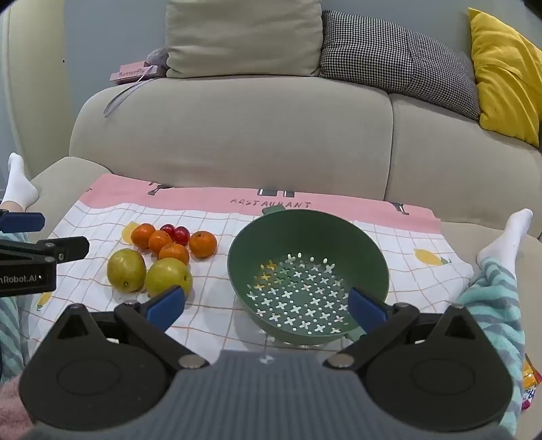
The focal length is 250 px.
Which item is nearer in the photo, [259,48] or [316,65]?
[259,48]

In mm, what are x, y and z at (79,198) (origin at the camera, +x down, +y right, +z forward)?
(-80, -491, 527)

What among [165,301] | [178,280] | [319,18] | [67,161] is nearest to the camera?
[165,301]

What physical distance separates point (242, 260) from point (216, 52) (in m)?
0.536

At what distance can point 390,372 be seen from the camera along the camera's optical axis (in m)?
0.048

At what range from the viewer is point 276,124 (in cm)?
55.7

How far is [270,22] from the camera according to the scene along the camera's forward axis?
1.564 ft

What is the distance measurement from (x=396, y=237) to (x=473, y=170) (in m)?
0.355

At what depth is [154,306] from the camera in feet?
0.322

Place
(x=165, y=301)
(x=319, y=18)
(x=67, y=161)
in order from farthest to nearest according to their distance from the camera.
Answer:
(x=67, y=161)
(x=319, y=18)
(x=165, y=301)

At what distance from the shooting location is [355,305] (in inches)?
4.79

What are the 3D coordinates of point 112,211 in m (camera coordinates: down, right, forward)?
(-0.040, -0.350, 0.498)

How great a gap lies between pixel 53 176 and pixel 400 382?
837 mm

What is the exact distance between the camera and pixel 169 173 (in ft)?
2.031

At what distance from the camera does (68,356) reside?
0.150 feet

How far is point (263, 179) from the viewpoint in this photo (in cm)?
59.7

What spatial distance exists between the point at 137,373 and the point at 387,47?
0.739 meters

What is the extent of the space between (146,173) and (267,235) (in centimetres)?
45.3

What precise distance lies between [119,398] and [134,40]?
97.9 centimetres

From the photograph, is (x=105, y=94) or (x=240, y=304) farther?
(x=105, y=94)

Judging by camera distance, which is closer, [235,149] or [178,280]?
[178,280]

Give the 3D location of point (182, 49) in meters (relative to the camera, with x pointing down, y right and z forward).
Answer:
(-0.483, -0.230, 0.530)

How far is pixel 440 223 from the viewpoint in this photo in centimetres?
49.8
